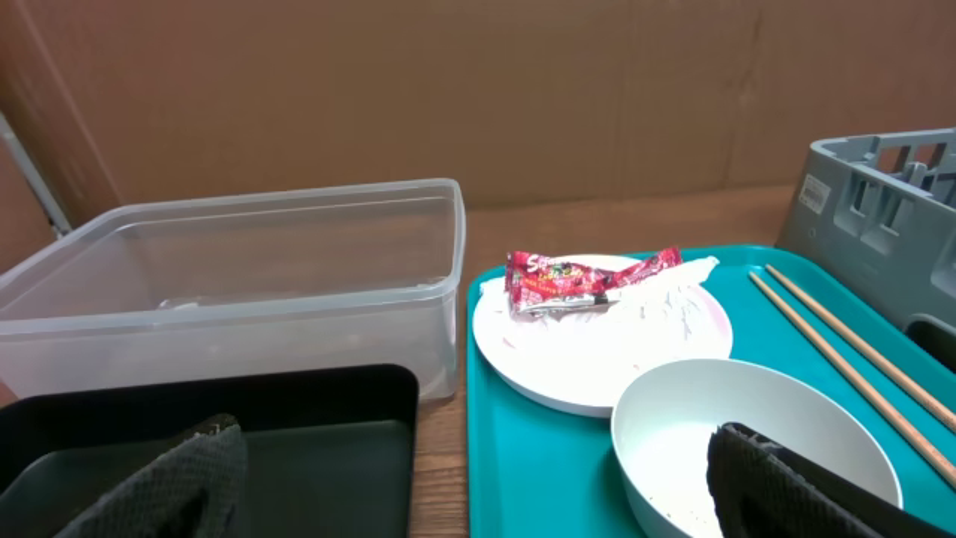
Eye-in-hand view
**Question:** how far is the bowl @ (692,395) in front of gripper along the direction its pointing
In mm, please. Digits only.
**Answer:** 146

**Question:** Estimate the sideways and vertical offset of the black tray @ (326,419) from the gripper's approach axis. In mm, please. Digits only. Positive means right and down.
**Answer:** (-99, 153)

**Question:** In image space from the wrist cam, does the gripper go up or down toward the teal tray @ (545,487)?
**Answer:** down

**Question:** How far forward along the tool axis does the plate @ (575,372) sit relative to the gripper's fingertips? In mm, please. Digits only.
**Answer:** 190

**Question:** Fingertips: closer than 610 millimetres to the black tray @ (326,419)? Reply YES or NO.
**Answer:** YES.

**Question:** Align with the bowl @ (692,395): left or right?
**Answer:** right

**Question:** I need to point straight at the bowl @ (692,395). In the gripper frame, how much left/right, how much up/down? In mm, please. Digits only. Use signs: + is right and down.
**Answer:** (122, 113)

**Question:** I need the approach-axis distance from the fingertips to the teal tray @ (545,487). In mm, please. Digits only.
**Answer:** 117

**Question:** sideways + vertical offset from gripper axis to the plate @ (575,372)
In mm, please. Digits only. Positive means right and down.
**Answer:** (64, 131)

